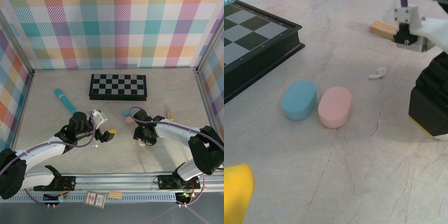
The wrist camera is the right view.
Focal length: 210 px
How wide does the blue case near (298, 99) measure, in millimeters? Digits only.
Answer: 44
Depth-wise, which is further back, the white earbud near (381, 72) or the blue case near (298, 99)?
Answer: white earbud
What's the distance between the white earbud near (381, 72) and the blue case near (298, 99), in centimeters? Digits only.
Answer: 14.7
